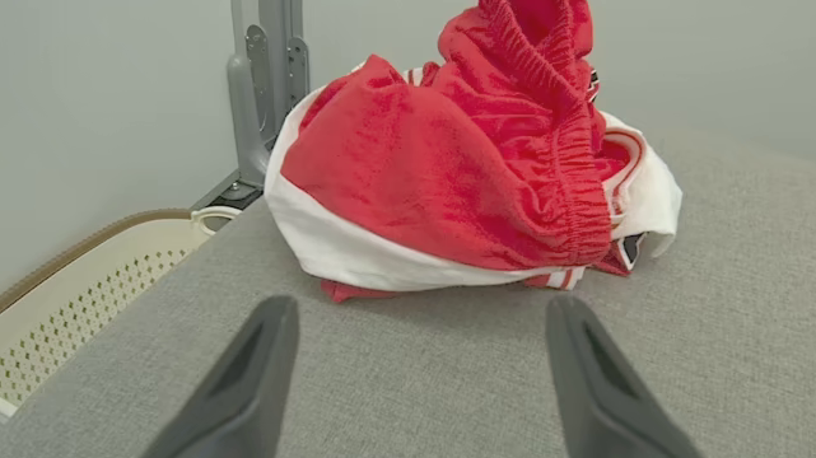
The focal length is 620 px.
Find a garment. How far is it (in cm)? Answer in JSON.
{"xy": [456, 176], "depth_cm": 26.4}
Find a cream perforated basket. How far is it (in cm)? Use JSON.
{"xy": [21, 337], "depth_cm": 56.6}
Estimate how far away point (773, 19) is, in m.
0.68
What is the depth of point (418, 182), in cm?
26.6
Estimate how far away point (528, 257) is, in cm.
25.4
